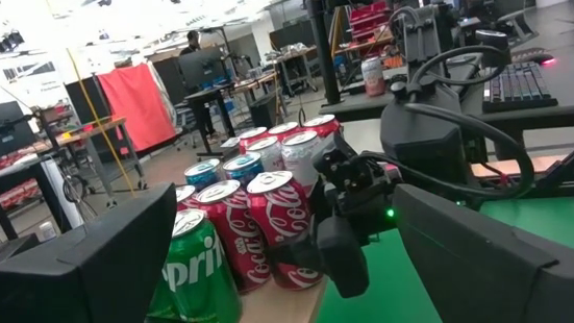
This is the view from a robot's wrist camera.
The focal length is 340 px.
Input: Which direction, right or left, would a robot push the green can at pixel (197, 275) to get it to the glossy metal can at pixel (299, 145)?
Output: right
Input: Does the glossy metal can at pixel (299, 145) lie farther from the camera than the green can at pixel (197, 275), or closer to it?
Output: farther
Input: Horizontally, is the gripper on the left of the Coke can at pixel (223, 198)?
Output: no
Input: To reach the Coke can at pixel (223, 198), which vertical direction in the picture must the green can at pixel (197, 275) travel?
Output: up
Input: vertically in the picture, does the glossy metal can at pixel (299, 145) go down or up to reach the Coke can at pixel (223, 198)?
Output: down
